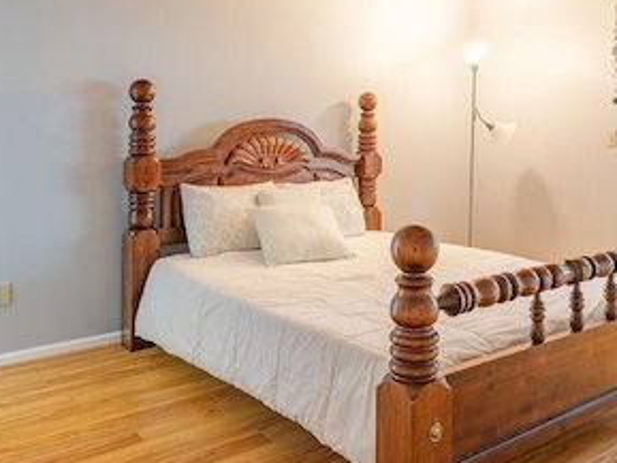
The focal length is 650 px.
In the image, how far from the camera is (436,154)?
5.05m

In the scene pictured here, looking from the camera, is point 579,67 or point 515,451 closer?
point 515,451

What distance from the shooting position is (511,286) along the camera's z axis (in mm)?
1916

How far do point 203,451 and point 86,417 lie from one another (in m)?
0.64

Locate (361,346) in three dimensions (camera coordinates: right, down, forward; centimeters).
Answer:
(18, 36, 206)

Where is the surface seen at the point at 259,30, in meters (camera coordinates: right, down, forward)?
(-0.30, -1.27, 4.13)

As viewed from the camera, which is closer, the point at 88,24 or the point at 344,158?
the point at 88,24

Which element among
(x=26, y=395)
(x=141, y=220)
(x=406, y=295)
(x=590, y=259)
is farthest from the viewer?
(x=141, y=220)

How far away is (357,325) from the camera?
2.27 metres

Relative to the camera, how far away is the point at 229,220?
370 cm

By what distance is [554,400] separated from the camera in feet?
7.19

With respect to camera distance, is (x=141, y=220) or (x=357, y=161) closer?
(x=141, y=220)

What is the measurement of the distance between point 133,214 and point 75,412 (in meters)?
1.15

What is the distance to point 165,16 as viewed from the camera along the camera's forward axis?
12.5 ft

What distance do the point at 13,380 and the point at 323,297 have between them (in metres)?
1.67

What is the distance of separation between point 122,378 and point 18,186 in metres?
1.12

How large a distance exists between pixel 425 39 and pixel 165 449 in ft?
11.7

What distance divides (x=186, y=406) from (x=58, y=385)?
2.33 ft

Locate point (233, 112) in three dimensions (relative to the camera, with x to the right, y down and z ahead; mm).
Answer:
(-446, -747, 4088)

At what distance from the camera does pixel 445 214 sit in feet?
16.9

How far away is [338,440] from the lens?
2.11 meters

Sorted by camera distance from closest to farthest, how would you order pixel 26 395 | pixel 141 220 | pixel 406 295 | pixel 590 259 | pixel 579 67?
pixel 406 295
pixel 590 259
pixel 26 395
pixel 141 220
pixel 579 67

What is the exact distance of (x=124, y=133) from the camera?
375 centimetres
